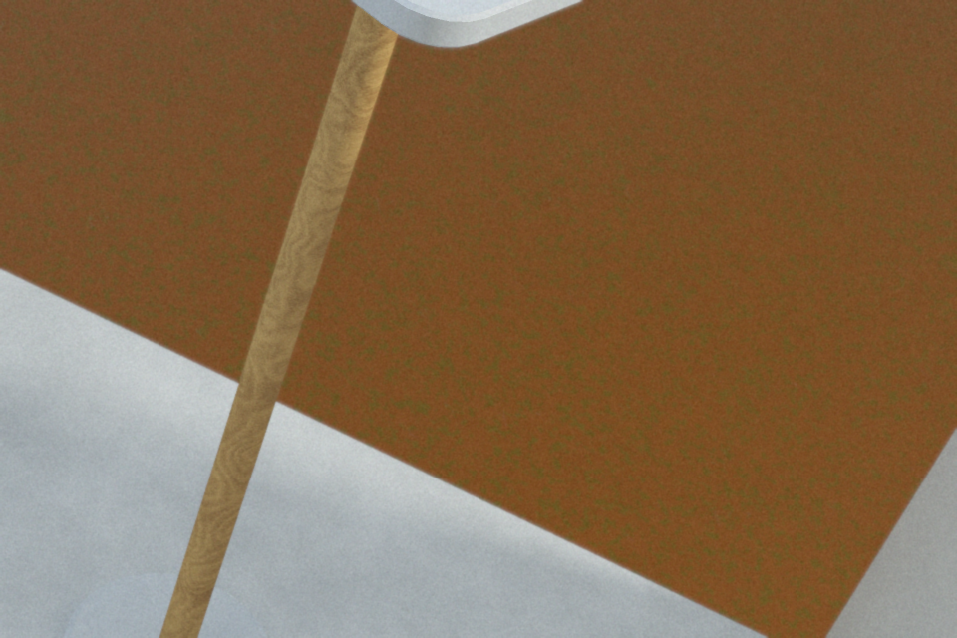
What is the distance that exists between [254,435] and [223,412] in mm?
162

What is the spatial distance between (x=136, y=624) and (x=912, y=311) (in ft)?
6.076

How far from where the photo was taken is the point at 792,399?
7.191 feet

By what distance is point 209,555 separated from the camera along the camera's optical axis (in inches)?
23.30

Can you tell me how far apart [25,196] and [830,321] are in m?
0.885

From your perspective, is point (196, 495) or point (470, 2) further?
point (196, 495)

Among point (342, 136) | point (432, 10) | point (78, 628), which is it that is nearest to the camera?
point (432, 10)

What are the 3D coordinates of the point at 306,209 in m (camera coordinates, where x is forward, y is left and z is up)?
(0.514, 0.042, 0.027)

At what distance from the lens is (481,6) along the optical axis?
0.419 m

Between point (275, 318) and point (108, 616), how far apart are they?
143mm

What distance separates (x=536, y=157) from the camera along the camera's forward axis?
2385mm

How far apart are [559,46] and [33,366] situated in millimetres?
1920

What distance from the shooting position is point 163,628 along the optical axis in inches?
24.29

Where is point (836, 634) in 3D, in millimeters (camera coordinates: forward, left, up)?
(706, -121, -107)

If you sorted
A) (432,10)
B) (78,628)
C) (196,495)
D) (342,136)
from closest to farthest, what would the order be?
(432,10)
(342,136)
(78,628)
(196,495)

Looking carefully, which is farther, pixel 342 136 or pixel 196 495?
pixel 196 495

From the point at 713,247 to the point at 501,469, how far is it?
1.646 feet

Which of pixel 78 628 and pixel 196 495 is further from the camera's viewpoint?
pixel 196 495

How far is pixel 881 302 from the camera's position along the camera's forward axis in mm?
2375

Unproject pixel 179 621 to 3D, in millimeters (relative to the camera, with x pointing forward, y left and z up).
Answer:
(610, 87, -88)

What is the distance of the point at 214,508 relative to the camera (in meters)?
0.580

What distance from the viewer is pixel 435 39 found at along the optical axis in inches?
16.36

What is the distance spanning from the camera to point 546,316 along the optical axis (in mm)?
2172
